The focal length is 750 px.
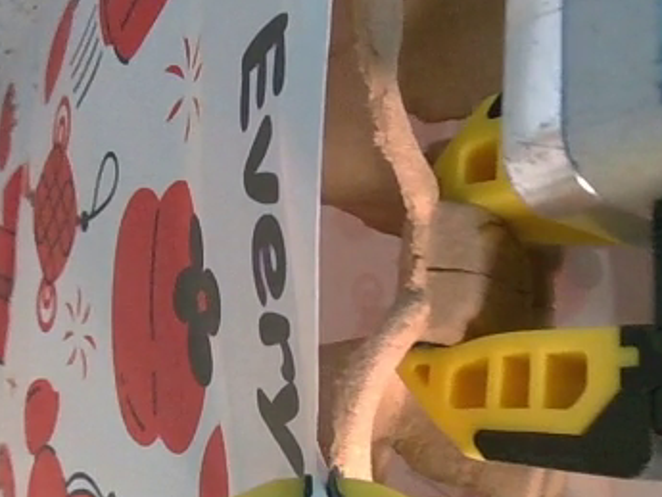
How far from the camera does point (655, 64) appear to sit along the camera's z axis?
2.65 inches

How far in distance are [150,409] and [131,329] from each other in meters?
0.02

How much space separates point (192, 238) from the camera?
0.425 ft

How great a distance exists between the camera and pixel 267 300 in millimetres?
106

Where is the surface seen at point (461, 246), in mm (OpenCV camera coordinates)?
(27, 0, 157)

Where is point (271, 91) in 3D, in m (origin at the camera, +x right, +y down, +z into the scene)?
(-0.009, -0.023, 0.108)

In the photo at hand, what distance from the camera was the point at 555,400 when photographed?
0.461 feet

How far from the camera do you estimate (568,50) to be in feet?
0.25

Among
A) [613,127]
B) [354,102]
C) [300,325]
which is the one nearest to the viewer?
[613,127]

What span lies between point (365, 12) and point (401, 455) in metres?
0.10

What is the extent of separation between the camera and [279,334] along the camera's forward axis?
10.3cm

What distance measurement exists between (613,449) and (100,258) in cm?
11.3

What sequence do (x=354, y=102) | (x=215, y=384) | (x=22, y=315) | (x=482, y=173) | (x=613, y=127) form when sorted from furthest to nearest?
(x=22, y=315) → (x=482, y=173) → (x=354, y=102) → (x=215, y=384) → (x=613, y=127)

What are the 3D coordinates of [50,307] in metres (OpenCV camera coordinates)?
(-0.076, 0.016, 0.199)

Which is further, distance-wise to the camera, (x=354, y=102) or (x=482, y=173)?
(x=482, y=173)

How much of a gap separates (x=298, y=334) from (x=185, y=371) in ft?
0.13

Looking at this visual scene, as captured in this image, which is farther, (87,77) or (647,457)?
(87,77)

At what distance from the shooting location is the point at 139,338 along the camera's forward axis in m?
0.15

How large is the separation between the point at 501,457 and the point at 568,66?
9.1 centimetres

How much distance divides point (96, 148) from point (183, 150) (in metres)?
0.05

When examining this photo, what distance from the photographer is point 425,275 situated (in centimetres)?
14.8

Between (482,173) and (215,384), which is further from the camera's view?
(482,173)

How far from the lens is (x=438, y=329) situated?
0.15m
